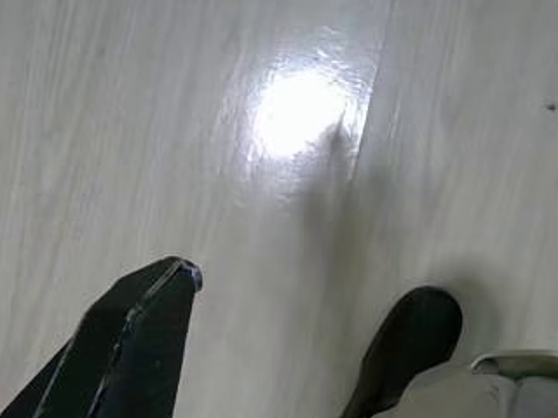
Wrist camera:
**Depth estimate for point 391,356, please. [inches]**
around 25.2 inches

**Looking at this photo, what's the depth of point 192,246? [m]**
around 0.663 metres

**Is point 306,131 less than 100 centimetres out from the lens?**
yes

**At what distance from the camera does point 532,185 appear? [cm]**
around 63.9 centimetres

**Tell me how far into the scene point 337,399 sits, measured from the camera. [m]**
around 0.667 metres

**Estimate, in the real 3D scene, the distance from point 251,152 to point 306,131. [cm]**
around 5.2 centimetres

